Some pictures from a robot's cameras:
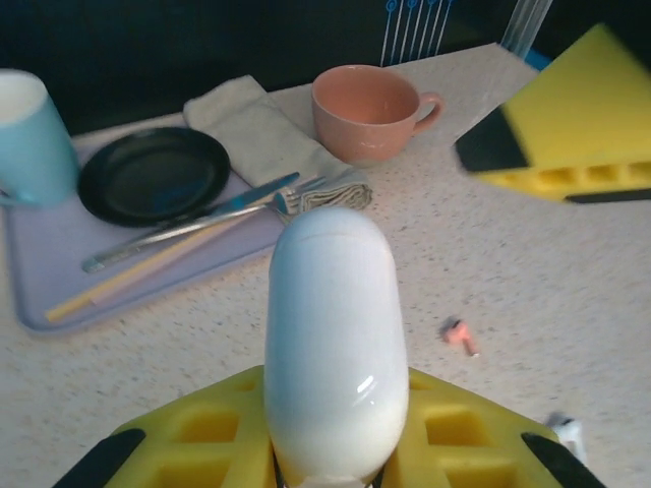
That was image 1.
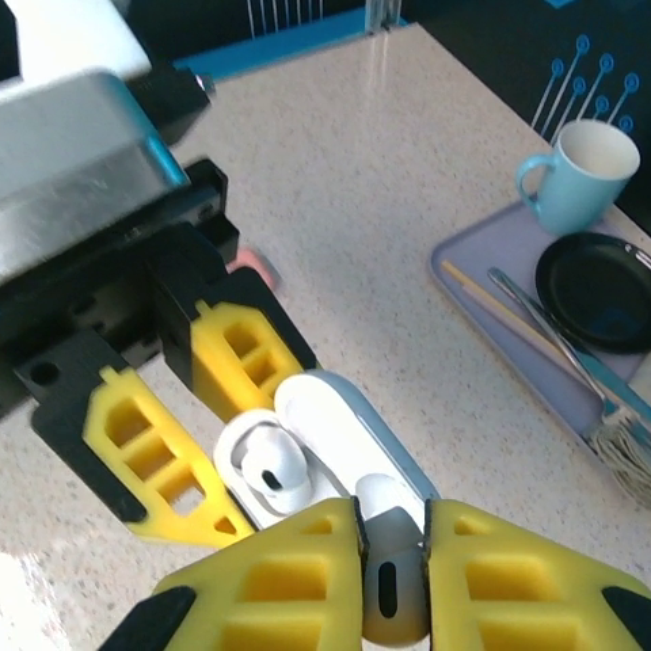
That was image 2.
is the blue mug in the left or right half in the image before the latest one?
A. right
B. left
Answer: B. left
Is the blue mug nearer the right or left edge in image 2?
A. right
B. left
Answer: A. right
